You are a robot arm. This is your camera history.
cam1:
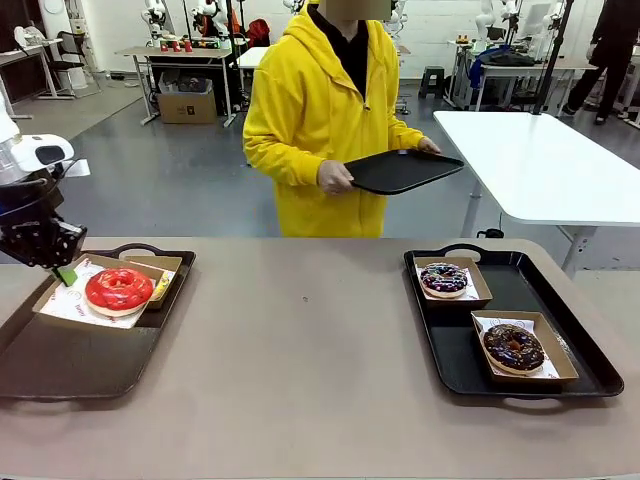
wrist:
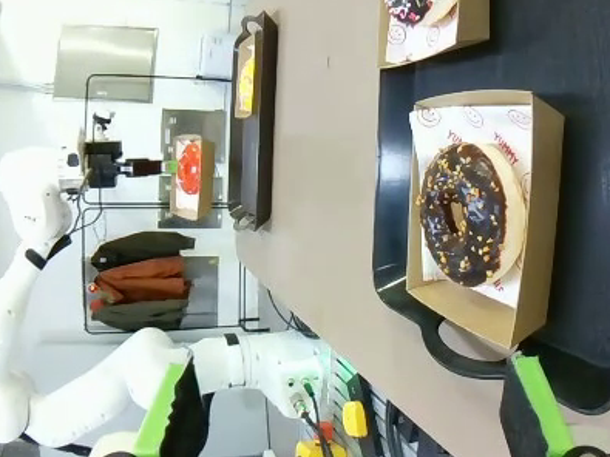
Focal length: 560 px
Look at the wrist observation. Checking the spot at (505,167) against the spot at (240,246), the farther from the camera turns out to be the spot at (240,246).
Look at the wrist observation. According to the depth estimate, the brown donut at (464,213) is 0.340 m from the camera.
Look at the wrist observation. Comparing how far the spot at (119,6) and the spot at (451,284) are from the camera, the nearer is the spot at (451,284).
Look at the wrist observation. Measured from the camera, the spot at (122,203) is 4.213 m away.
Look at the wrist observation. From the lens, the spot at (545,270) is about 0.304 m away.
